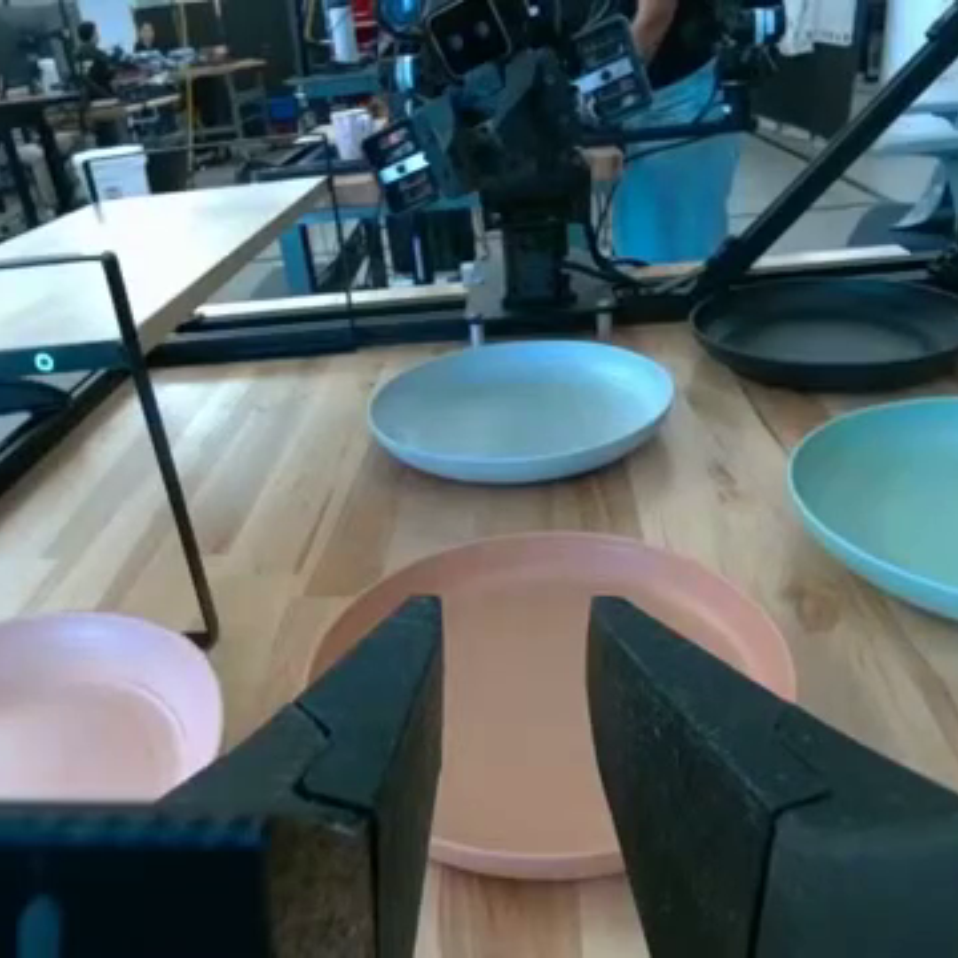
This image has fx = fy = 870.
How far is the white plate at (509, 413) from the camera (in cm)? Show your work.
Physical size ≈ 19.4 cm
Opposite edges: (371, 412), (666, 412)
Size in pixels = 666 − 371 = 295 px
Depth = focal length × physical size ÷ size in pixels = 870 × 19.4 ÷ 295 = 57.2 cm
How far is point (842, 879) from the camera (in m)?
0.053
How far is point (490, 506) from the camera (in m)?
0.491
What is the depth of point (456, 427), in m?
0.591
